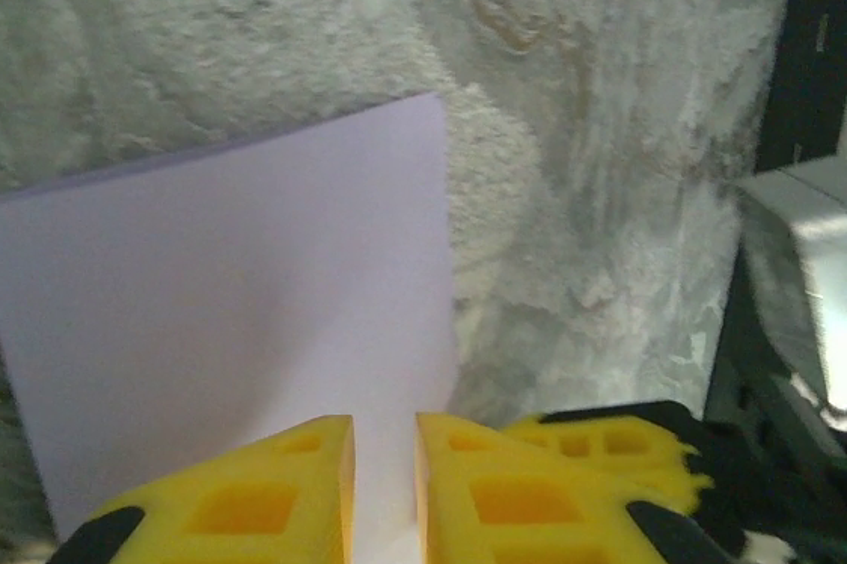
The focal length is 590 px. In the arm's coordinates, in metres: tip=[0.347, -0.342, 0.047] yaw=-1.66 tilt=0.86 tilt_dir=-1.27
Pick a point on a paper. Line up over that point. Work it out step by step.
Paper: at (195, 303)
Where the gripper would land: (274, 393)
Offset right in the image ≈ -0.016 m
Offset up in the image ≈ 0.021 m
Image right, in the arm's axes = (cos(yaw), sin(yaw)) = (cos(-1.66), sin(-1.66)) = (-0.089, -0.996)
Image up, in the arm's axes = (-sin(yaw), cos(yaw)) = (0.996, -0.089)
Move = offset right * image right + offset up * image up = -0.016 * (-0.089, -0.996) + 0.021 * (0.996, -0.089) = (0.022, 0.014) m
New position = tip + move = (0.347, -0.342) + (0.022, 0.014) = (0.369, -0.328) m
Distance to move = sqrt(0.022^2 + 0.014^2) = 0.026 m
Already lined up (within 0.02 m)? 0.026 >= 0.02, so no
